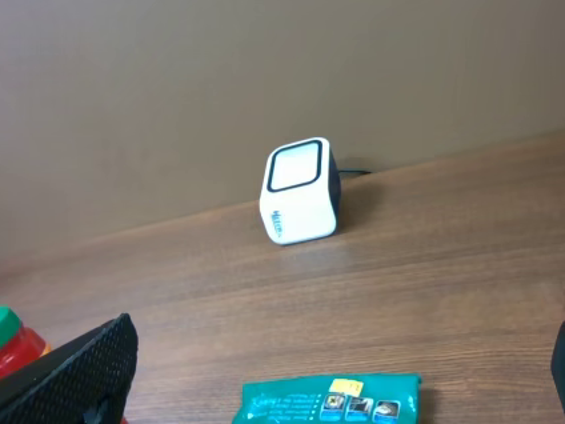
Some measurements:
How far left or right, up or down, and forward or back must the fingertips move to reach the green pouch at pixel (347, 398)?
Right 0.1 cm; down 17.1 cm; forward 12.4 cm.

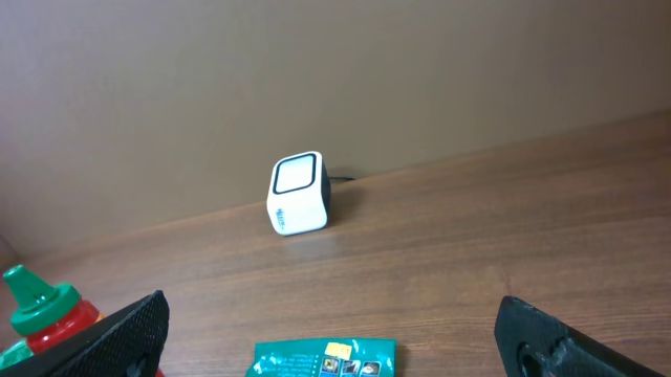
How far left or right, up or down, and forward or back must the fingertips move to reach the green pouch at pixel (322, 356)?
Left 0.9 cm; down 17.5 cm; forward 12.7 cm.

